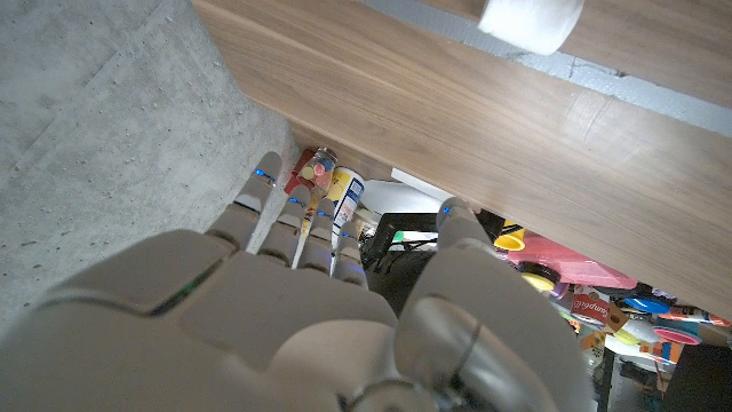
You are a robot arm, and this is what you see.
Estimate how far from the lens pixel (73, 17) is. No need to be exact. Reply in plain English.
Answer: Maybe 24 centimeters.
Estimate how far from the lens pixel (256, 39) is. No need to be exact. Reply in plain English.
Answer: Maybe 33 centimeters.
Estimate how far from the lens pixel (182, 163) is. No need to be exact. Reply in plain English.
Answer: Maybe 43 centimeters.
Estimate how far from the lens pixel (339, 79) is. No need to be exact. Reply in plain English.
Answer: Maybe 32 centimeters.
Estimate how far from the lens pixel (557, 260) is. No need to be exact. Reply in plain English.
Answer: Maybe 53 centimeters.
